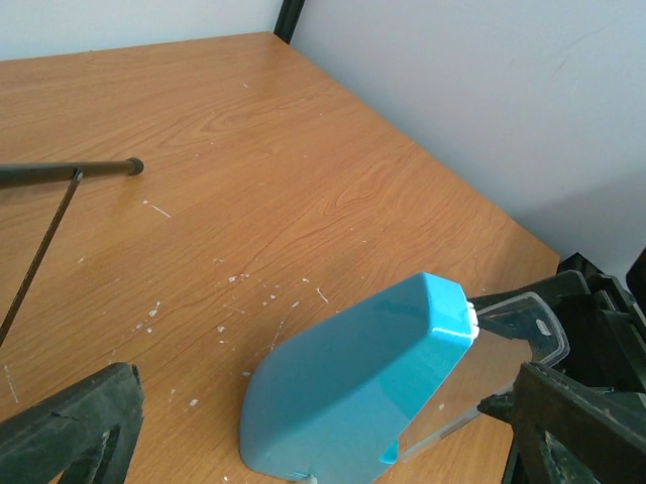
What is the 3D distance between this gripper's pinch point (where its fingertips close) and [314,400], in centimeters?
15.5

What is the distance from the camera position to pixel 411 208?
1.951ft

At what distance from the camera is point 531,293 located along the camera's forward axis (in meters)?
0.21

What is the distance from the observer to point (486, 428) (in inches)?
15.76

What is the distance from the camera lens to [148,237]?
38.4 cm

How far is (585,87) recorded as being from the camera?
591 mm

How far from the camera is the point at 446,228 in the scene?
1.964 ft

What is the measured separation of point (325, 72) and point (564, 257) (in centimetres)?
59.2

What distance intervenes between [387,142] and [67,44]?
1.607 feet

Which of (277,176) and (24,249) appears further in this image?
(277,176)

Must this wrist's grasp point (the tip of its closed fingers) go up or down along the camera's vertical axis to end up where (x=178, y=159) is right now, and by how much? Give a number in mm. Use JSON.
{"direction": "up", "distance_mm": 134}

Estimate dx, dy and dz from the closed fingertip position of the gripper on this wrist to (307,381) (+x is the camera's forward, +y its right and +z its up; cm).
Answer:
(15.4, -0.9, -5.3)

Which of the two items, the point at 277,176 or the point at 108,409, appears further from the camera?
the point at 277,176

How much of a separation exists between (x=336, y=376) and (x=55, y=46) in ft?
1.78

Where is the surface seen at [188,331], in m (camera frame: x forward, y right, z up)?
(0.342, -0.114, -0.076)

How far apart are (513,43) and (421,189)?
0.27m

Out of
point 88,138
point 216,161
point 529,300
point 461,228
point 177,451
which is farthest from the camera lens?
point 461,228

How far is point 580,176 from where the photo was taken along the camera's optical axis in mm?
646

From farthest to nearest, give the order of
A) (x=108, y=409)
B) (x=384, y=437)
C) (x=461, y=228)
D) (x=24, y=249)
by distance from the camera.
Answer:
1. (x=461, y=228)
2. (x=24, y=249)
3. (x=384, y=437)
4. (x=108, y=409)

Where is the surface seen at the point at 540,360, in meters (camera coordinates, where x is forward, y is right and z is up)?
(0.200, 0.113, -0.060)

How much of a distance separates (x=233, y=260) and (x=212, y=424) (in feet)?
0.53

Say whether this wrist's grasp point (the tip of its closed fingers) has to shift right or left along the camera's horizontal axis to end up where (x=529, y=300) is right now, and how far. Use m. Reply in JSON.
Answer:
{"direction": "right", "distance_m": 0.110}

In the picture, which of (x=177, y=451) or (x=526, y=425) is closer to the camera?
(x=526, y=425)

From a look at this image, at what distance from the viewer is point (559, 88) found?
0.61 m

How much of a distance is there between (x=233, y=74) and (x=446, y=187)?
400mm

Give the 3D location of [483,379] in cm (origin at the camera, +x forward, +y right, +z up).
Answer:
(22.4, 9.4, -7.8)

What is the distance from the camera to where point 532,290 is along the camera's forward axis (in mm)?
249
